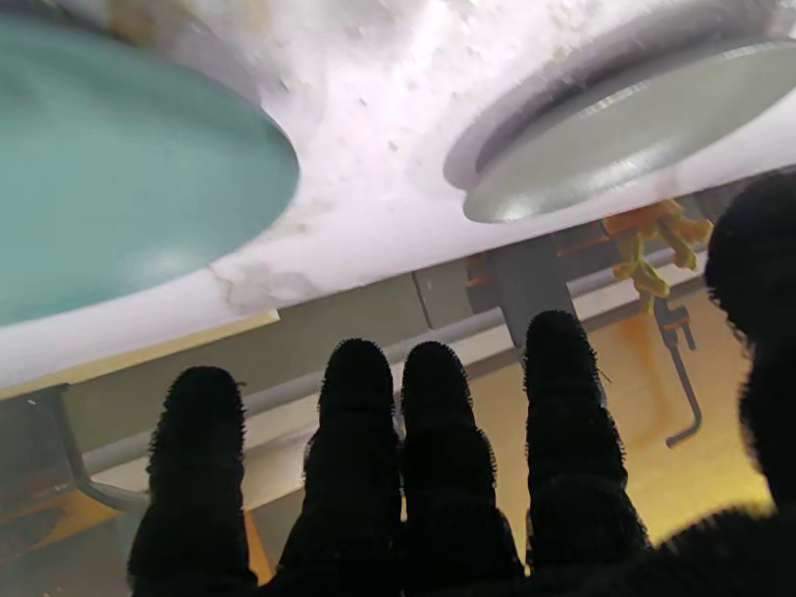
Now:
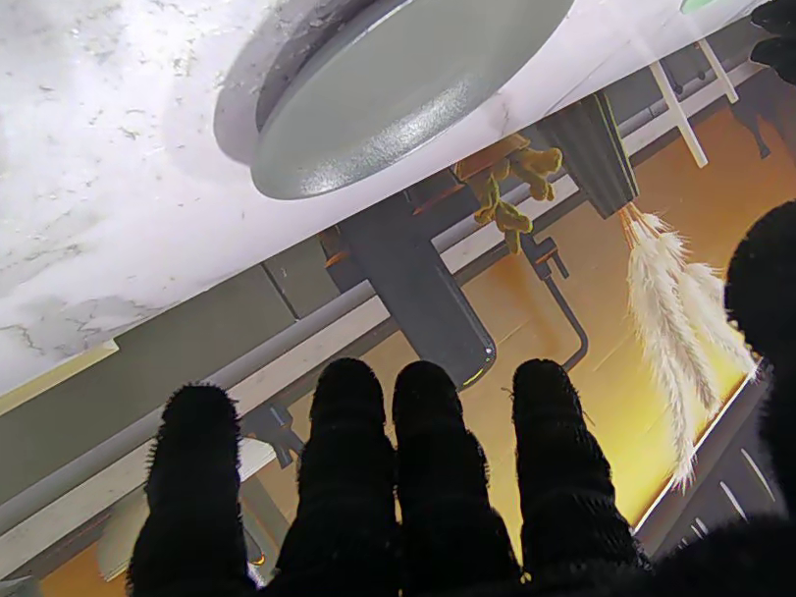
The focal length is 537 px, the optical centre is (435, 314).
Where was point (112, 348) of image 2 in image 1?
[274, 317]
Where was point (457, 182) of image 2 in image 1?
[604, 234]
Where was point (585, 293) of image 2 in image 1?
[706, 370]
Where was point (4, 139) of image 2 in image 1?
[316, 134]
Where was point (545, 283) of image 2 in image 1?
[669, 350]
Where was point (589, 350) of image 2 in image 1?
[701, 428]
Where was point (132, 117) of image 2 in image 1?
[402, 133]
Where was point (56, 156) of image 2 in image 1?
[337, 153]
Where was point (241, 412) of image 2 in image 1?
hidden
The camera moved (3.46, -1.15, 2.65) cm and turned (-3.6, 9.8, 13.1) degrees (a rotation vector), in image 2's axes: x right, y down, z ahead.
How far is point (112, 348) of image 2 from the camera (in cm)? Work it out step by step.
In image 1: (274, 317)
Lens distortion: small
With the camera's turn undone = (274, 317) rotated by (3.6, -9.8, -13.1) degrees = (170, 332)
Shift in x = 170 - 112 = 58 px
Pixels from centre = 170 - 435 = -265 px
Depth = (focal length * move right - pixels from centre * move ahead) / shift = (537 * 3.46 - (-265) * 2.65) / 58 = (1858.02 - (-702.25)) / 58 = 2560.27 / 58 = 44.1 cm
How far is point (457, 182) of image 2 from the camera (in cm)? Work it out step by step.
In image 1: (604, 234)
Lens distortion: small
With the camera's turn undone = (604, 234) rotated by (3.6, -9.8, -13.1) degrees = (484, 177)
Shift in x = 484 - 457 = 27 px
Pixels from centre = 484 - 435 = 49 px
Depth = (focal length * move right - pixels from centre * move ahead) / shift = (537 * 3.46 - 49 * 2.65) / 27 = (1858.02 - 129.85) / 27 = 1728.17 / 27 = 64.0 cm
